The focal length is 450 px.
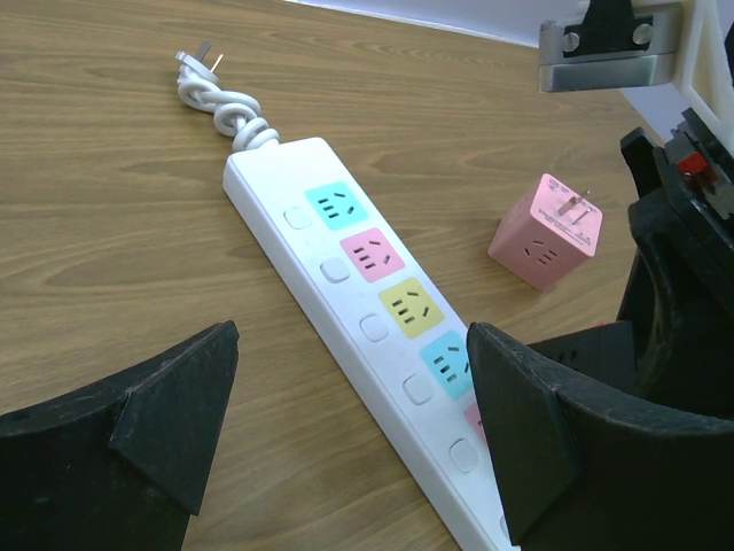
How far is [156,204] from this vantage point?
0.278 meters

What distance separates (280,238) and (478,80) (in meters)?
0.396

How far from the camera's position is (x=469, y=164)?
1.429ft

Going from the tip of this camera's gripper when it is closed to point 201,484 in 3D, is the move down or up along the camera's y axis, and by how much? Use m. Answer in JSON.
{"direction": "down", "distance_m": 0.039}

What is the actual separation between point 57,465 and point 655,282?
0.147 metres

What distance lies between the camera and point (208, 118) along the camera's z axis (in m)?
0.334

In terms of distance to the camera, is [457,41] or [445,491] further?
[457,41]

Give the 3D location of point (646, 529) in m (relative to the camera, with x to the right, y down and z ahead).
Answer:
(0.038, 0.034, 0.062)

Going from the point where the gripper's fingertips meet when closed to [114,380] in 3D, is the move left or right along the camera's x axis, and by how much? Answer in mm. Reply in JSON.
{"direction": "left", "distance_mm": 49}

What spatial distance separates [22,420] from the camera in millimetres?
72

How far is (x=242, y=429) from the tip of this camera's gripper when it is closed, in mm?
115

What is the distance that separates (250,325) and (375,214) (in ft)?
0.363

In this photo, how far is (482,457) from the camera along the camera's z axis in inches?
9.42

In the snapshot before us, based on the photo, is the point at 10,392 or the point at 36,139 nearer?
the point at 10,392

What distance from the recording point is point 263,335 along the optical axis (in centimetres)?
26.0

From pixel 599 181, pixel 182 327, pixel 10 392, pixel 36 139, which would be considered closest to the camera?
pixel 10 392

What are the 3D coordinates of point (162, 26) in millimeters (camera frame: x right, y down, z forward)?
(-173, -212, 369)

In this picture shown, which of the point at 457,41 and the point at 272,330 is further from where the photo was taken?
the point at 457,41

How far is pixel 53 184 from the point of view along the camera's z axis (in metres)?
0.259

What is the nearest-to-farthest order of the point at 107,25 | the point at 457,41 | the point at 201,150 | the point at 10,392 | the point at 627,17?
1. the point at 627,17
2. the point at 10,392
3. the point at 201,150
4. the point at 107,25
5. the point at 457,41

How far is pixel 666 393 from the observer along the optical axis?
0.152 metres

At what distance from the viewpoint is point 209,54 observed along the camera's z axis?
1.226ft

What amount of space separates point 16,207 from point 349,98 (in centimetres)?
27.8

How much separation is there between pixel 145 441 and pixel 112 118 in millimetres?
285

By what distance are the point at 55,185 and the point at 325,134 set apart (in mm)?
199

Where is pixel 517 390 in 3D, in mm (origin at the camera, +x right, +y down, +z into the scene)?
(35, 26, 105)

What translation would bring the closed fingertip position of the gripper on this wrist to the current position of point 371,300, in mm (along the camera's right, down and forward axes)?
(6, -5, 116)
